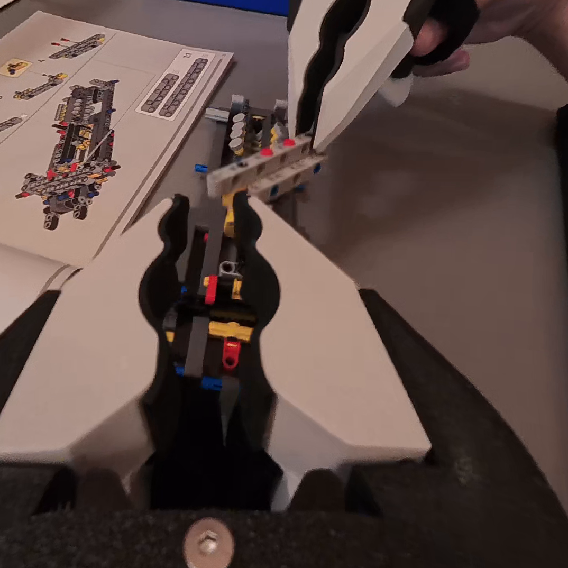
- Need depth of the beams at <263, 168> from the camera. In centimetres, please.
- Roughly 18.6 centimetres.
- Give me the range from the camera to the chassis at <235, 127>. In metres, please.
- The camera is 0.246 metres from the chassis at <235, 127>.
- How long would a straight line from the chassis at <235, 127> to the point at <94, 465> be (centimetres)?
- roughly 22.1 centimetres
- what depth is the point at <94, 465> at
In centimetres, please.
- The point at <94, 465> sits about 6.2 centimetres away.
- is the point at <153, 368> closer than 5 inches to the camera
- Yes
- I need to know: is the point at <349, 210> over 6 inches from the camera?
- Yes
